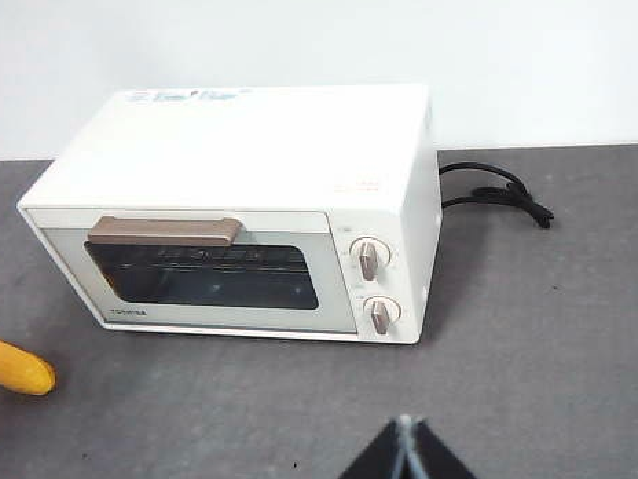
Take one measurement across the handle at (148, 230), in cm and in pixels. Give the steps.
True span ≈ 13.6 cm
Opposite edges: (90, 230), (238, 232)
Apparent span = √((238 − 90)² + (232 − 230)²) = 148 px
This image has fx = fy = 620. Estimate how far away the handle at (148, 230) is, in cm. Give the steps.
Distance from the camera = focal length × true span ÷ apparent span = 620 × 13.6 ÷ 148 = 57.0 cm
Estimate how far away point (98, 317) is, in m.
0.676
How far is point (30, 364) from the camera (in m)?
0.648
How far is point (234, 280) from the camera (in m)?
0.632
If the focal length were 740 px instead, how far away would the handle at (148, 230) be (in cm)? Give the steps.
Distance from the camera = focal length × true span ÷ apparent span = 740 × 13.6 ÷ 148 = 68.0 cm
